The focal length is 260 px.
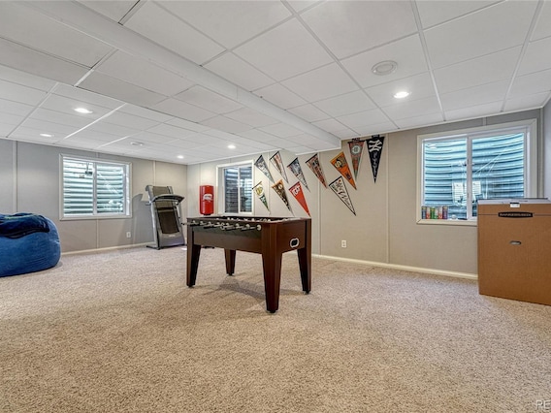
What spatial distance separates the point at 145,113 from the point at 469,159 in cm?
458

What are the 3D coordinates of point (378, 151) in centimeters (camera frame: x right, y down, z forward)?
(174, -92, 428)

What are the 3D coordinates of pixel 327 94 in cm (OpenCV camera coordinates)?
(58, -123, 283)

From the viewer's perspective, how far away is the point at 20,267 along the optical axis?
4.01 metres

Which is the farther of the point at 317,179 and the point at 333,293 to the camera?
the point at 317,179

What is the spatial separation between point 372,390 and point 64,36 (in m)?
2.87

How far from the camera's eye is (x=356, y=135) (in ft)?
14.4

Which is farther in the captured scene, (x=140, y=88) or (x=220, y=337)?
(x=140, y=88)

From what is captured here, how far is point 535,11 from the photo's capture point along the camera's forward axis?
1548 mm

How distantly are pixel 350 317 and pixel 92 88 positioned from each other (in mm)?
3160

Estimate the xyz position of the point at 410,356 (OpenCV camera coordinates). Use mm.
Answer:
(936, 1031, 1755)

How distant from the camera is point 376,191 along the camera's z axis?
14.2ft

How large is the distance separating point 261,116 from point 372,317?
99.1 inches

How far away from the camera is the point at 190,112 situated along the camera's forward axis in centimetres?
309

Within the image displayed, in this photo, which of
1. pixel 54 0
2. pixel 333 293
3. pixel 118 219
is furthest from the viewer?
pixel 118 219

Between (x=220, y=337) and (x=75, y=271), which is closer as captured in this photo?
(x=220, y=337)

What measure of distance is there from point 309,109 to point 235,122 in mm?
982

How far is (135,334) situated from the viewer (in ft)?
7.04

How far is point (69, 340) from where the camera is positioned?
2088mm

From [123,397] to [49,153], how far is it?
19.4 ft

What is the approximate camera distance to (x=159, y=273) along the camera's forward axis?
13.2 ft

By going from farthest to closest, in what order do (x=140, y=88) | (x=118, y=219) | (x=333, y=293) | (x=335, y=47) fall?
(x=118, y=219) → (x=333, y=293) → (x=140, y=88) → (x=335, y=47)

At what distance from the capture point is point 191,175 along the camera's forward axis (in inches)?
303
